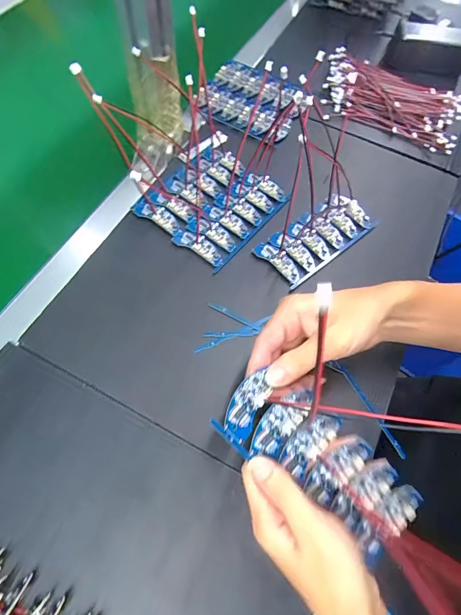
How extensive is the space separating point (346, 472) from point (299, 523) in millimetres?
49

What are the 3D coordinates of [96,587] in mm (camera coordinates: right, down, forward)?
(-108, 225, 281)

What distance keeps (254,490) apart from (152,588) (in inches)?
5.17

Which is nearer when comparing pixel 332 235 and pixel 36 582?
pixel 36 582

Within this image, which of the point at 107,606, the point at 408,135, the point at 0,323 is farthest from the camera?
the point at 408,135

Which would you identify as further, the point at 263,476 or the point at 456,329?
the point at 456,329

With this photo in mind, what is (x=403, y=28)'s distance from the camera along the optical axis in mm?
580

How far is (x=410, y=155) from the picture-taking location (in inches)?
20.47

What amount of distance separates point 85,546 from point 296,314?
262 mm

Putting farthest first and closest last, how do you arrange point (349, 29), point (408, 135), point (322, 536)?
point (349, 29) → point (408, 135) → point (322, 536)

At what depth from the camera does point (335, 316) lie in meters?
0.272

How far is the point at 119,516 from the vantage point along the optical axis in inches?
11.93

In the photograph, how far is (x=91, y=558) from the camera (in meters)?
0.290

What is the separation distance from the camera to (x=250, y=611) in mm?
280

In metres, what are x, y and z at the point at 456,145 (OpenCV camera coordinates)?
(0.334, -0.239, 0.515)

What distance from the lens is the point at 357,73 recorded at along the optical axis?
0.543 m

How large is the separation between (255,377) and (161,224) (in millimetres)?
242

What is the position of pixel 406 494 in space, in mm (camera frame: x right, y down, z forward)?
(129, 137, 255)

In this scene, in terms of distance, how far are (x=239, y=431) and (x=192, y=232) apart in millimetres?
253

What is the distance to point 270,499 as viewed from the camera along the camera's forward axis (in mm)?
241

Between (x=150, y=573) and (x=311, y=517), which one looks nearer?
(x=311, y=517)

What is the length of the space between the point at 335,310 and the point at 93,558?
286 mm

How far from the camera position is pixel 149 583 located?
28.5 cm
